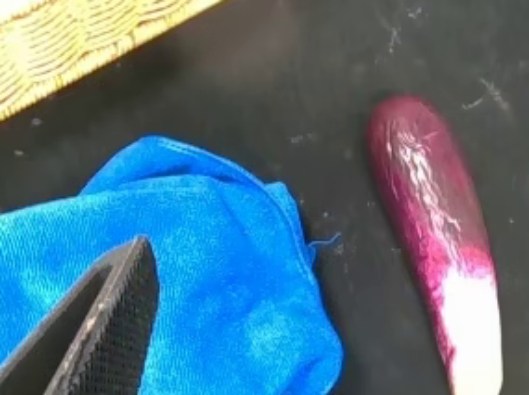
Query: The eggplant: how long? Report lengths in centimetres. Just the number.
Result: 15.1
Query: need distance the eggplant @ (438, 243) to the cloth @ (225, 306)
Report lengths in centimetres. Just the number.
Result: 10.1
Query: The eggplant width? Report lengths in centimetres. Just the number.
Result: 3.5
